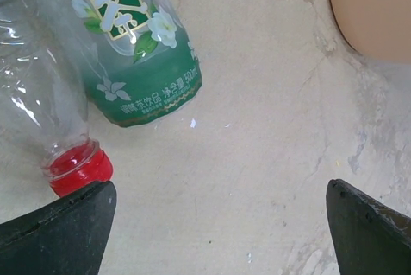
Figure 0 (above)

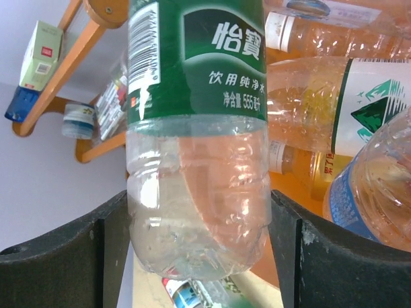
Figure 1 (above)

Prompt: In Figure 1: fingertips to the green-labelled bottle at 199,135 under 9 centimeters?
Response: Yes.

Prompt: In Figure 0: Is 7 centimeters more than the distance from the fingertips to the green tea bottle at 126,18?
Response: No.

